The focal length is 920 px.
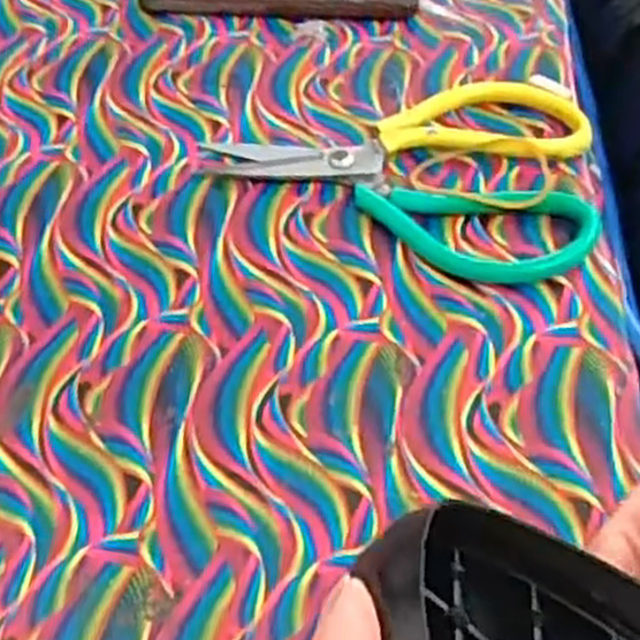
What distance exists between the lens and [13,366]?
1.258 ft

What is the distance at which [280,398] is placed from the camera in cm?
36.8

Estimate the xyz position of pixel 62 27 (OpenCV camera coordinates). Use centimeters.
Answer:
(-15.1, -17.2, 52.7)

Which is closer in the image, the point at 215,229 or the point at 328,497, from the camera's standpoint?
the point at 328,497

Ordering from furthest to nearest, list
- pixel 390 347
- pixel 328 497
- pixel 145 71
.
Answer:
pixel 145 71 → pixel 390 347 → pixel 328 497

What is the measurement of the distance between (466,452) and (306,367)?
7.3 cm

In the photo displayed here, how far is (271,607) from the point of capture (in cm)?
32.2

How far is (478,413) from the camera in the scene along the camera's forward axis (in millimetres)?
362

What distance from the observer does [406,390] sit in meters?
0.37

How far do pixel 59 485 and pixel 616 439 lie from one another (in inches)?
8.21

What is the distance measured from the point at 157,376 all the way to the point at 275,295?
63 mm

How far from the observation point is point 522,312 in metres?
0.39

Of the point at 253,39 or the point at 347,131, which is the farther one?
the point at 253,39

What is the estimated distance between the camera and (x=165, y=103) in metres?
0.48

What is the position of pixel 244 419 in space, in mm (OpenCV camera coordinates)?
(-30, 38, 366)

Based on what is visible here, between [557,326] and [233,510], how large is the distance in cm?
15.2

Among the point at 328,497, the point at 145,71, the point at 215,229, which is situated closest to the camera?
the point at 328,497

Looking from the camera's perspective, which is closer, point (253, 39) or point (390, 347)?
point (390, 347)

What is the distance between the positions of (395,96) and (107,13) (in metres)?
0.19

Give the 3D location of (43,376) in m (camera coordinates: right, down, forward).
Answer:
(-0.113, 0.023, 0.380)

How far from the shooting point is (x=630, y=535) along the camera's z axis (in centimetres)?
26.4

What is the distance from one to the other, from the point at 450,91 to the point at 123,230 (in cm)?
17.9

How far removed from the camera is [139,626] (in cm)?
31.9
